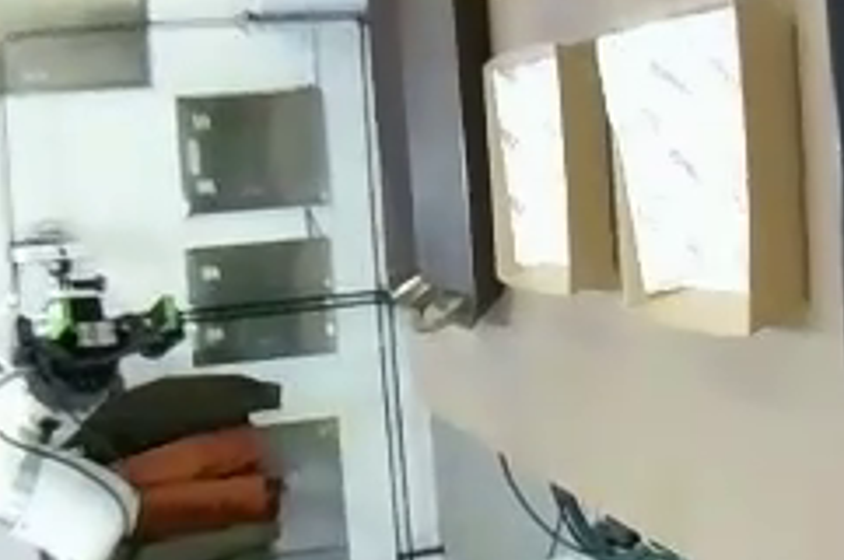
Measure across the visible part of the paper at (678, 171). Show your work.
Real span ≈ 12.5 cm
Edge pixels: (667, 23), (687, 288)
Apparent span = sqrt((687 - 667)^2 + (288 - 23)^2) = 266 px
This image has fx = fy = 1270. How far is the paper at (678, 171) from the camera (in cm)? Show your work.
Depth = focal length * real span / apparent span = 1270 * 12.5 / 266 = 59.7 cm
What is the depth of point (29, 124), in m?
3.691
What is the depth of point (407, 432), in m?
4.189
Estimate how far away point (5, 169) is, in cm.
368.3
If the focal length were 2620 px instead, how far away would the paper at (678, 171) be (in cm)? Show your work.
Depth = focal length * real span / apparent span = 2620 * 12.5 / 266 = 123.1 cm
